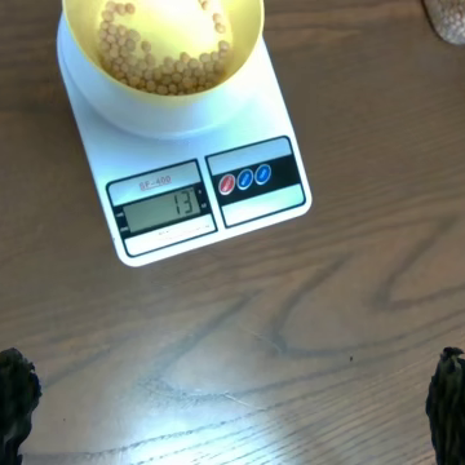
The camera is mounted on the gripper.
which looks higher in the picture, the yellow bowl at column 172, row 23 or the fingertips the yellow bowl at column 172, row 23
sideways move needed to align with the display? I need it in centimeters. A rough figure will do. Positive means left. 5
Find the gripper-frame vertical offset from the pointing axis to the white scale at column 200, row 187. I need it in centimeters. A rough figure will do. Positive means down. 3
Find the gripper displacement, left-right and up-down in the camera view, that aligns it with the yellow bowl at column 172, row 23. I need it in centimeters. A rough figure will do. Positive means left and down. [4, -7]
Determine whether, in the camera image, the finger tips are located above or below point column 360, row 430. above
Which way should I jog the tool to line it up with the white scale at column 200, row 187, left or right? left
